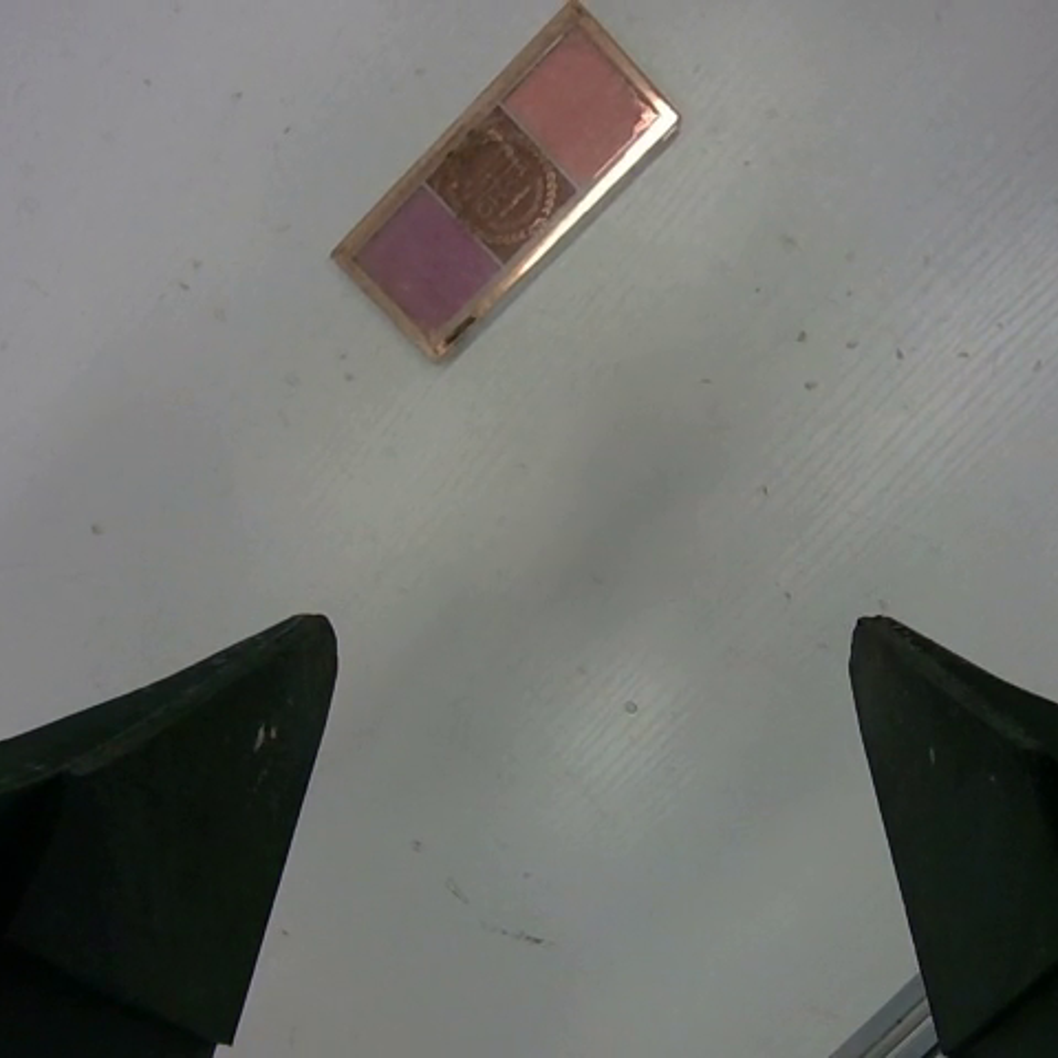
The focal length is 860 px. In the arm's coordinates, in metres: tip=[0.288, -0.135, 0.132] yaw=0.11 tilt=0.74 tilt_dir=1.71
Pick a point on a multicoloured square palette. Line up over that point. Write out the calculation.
Multicoloured square palette: at (569, 120)
Where the gripper would land: (615, 529)
Error right in the picture ≈ -0.013 m
Error up in the picture ≈ 0.125 m
Picture right, in the arm's axes = (cos(yaw), sin(yaw)) = (cos(0.11), sin(0.11)) = (0.994, 0.110)
Picture up, in the arm's axes = (-sin(yaw), cos(yaw)) = (-0.110, 0.994)
Move = error right × picture right + error up × picture up = -0.013 × (0.994, 0.110) + 0.125 × (-0.110, 0.994) = (-0.027, 0.123) m
New position = tip + move = (0.288, -0.135) + (-0.027, 0.123) = (0.261, -0.012) m
Distance to move = √((-0.027)² + 0.123²) = 0.126 m
Already lined up (within 0.02 m)? 0.126 ≥ 0.02, so no
